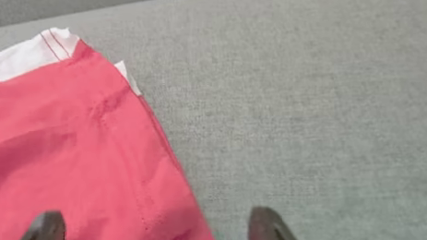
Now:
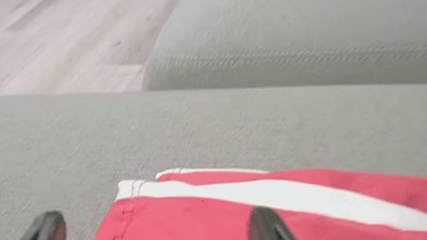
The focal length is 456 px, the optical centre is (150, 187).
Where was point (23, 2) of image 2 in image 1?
out of view
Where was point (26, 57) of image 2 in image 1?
out of view
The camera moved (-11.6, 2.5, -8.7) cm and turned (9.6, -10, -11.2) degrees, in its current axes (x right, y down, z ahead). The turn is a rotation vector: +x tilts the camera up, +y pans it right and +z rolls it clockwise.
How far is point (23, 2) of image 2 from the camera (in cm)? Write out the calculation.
In image 1: out of view, so can't triangulate
Depth ≈ 203.7 cm
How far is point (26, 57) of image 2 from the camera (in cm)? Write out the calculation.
In image 1: out of view, so can't triangulate
Depth ≈ 155.5 cm
